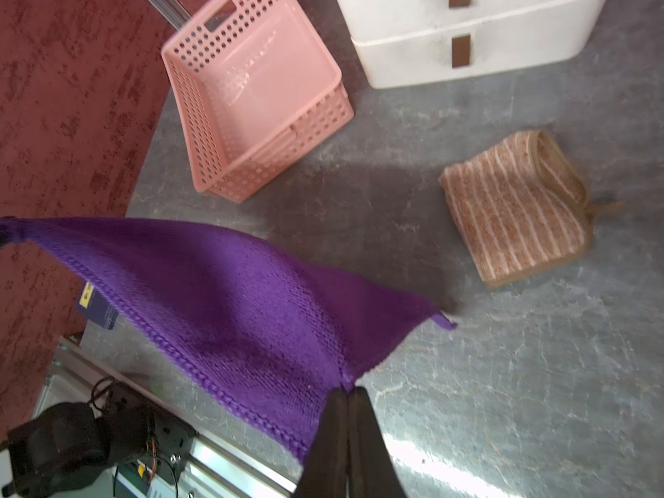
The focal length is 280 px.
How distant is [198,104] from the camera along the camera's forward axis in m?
0.543

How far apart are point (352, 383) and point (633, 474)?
1.080ft

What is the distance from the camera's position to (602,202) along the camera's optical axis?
28.6 cm

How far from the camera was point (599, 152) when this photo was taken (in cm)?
29.6

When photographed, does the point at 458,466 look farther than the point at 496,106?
No

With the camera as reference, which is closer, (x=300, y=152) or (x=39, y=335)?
(x=300, y=152)

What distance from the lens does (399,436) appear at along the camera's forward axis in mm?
317

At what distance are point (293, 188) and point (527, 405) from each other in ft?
1.287

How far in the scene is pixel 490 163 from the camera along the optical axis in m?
0.318

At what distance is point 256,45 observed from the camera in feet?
1.852

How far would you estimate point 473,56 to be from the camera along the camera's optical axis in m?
0.340

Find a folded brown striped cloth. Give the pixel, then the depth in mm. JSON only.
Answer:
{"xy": [514, 210], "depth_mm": 301}

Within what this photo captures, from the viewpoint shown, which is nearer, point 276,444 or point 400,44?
point 400,44

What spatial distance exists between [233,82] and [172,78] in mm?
106

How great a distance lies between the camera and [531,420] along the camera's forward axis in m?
0.272

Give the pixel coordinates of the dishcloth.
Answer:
[231, 302]

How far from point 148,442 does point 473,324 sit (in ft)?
1.612

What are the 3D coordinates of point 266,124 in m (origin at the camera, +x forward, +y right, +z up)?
(0.507, -0.116, 0.208)

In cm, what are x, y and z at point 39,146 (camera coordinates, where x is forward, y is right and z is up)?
(54.1, -53.7, 17.6)
